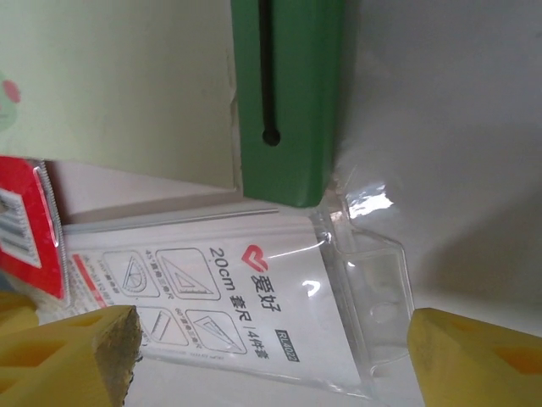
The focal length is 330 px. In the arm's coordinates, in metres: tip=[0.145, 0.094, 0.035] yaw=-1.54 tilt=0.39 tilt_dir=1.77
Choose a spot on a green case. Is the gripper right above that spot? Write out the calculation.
Green case: pixel (292, 93)
Spot straight below the gripper: (298, 274)
Offset right in the picture ≈ 0.000 m
Offset up in the picture ≈ 0.061 m
Picture right, in the arm's axes = (cos(yaw), sin(yaw)) = (cos(-1.54), sin(-1.54)) = (0.031, -1.000)
Picture up, in the arm's axes = (-sin(yaw), cos(yaw)) = (1.000, 0.031)
Move = offset right × picture right + offset up × picture up = 0.000 × (0.031, -1.000) + 0.061 × (1.000, 0.031) = (0.061, 0.002) m
Target = tip + move = (0.145, 0.094) + (0.061, 0.002) = (0.206, 0.096) m
Length of the move = √(0.061² + 0.002²) = 0.061 m
Lined up (within 0.02 m)? 0.061 ≥ 0.02, so no
